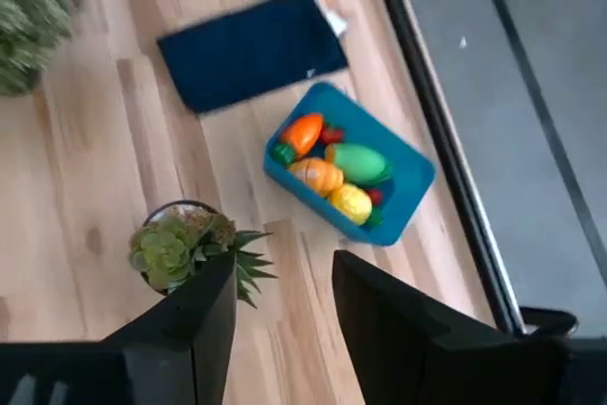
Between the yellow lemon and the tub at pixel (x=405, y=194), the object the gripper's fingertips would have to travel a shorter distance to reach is the yellow lemon.
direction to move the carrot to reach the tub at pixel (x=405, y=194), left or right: right
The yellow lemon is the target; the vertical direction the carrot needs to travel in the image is down.
